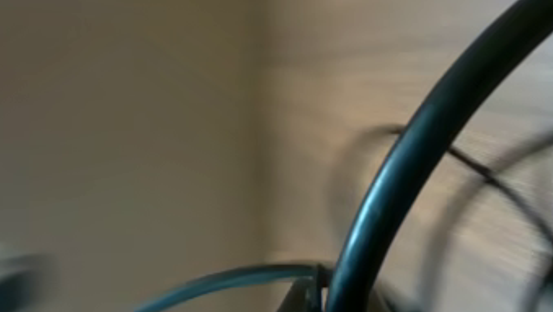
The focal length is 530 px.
The depth of pixel x=348, y=296 is 0.074 m.
Pixel x=25, y=183 is at a depth of 0.796 m.
The range from the camera to pixel x=172, y=271 is 0.889 m.
Between pixel x=25, y=183 and pixel x=348, y=296, the distance is 0.807 m.
The camera sees pixel x=240, y=232 at a depth of 0.910 m.
Pixel x=424, y=286 appears at a camera distance of 0.418 m.
